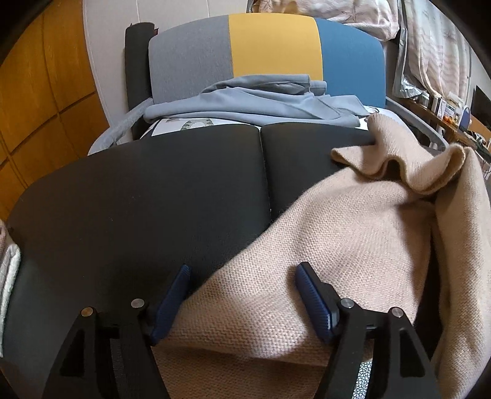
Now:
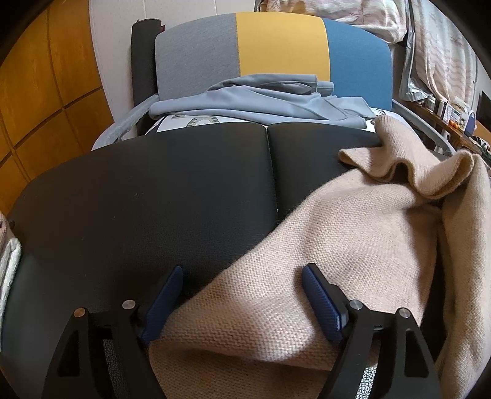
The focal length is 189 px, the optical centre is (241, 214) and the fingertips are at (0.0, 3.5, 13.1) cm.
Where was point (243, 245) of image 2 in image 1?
[236, 245]
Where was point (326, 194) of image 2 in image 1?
[319, 194]
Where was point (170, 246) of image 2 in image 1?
[167, 245]
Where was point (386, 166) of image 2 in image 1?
[378, 163]
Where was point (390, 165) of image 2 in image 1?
[382, 162]
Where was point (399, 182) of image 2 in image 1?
[391, 179]
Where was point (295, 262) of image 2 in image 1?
[288, 260]
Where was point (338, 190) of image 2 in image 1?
[330, 189]
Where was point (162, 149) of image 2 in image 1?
[157, 153]
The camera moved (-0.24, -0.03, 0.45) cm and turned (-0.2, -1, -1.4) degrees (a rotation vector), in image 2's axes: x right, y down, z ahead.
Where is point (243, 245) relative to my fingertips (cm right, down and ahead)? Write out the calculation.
In image 1: (236, 245)
Lens distortion: small
With the camera's turn undone = (236, 245) rotated by (0.2, 1, 1.4) degrees = (239, 244)
Shift in x = 239 - 243 = -4 px, too small to triangulate
Estimated depth ≈ 14.3 cm
Right of the camera = (x - centre x) * depth / focal length = (243 - 241) * 14.3 / 189 = 0.2 cm
Down from the camera = (y - centre y) * depth / focal length = (245 - 214) * 14.3 / 189 = 2.3 cm
From the fingertips = (right, down, depth) - fingertips = (0.2, 2.3, 14.3) - (0.0, 3.5, 13.1) = (0.2, -1.2, 1.2) cm
Between the fingers? maybe
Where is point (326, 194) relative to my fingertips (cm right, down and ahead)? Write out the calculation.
In image 1: (319, 194)
Lens distortion: small
With the camera's turn undone = (319, 194) rotated by (0.2, 1, 1.4) degrees = (323, 195)
Shift in x = 323 - 326 = -3 px, too small to triangulate
Estimated depth ≈ 15.3 cm
Right of the camera ≈ 7.5 cm
Down from the camera ≈ -1.7 cm
From the fingertips = (right, down, depth) - fingertips = (7.5, -1.7, 15.3) - (0.0, 3.5, 13.1) = (7.5, -5.2, 2.2) cm
Between the fingers? no
